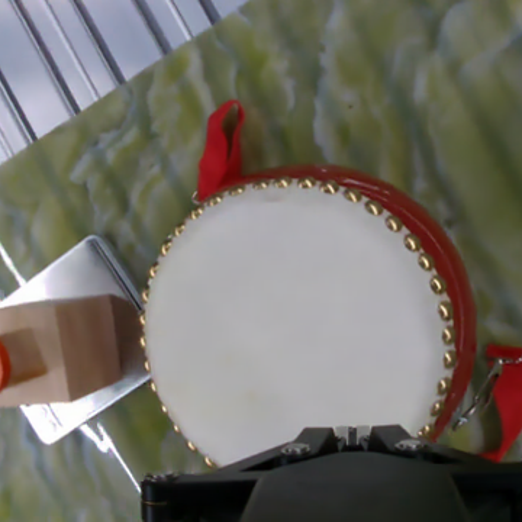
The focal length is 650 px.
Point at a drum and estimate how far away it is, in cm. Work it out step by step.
Location: (309, 318)
Endpoints: (149, 275), (470, 374)
Size in the image = √((470 - 149)² + (374 - 275)²) = 336 px
Real size ≈ 17.5 cm
Distance from the camera = focal length × real size / size in the image = 650 × 17.5 / 336 = 33.9 cm
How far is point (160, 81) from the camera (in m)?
0.444
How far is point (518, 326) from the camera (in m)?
0.416
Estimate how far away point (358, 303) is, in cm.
31.8
